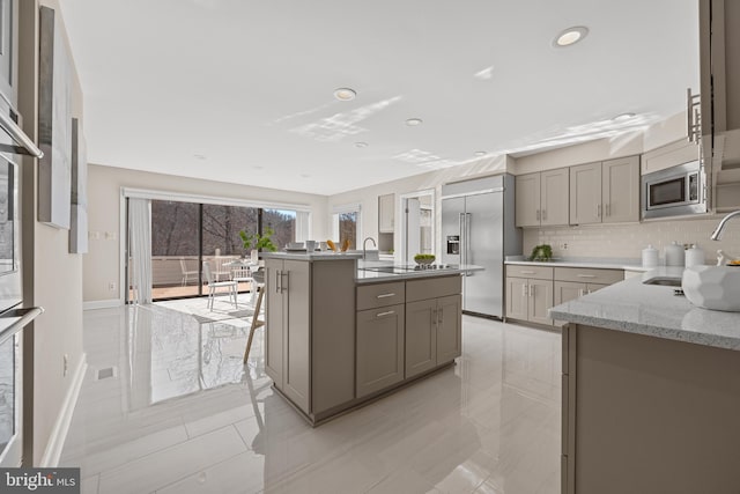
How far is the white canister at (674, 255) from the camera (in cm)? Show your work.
Opposite edges: (674, 241), (674, 267)
Real span ≈ 27.6 cm
Span in the image = 267 − 241 = 26 px
Focal length ≈ 320 px
Distance = focal length × real span ÷ span in the image = 320 × 27.6 ÷ 26 = 339.7 cm
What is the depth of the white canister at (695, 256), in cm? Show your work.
Opposite edges: (695, 244), (695, 266)
Real span ≈ 22.1 cm
Span in the image = 266 − 244 = 22 px
Distance = focal length × real span ÷ span in the image = 320 × 22.1 ÷ 22 = 321.5 cm
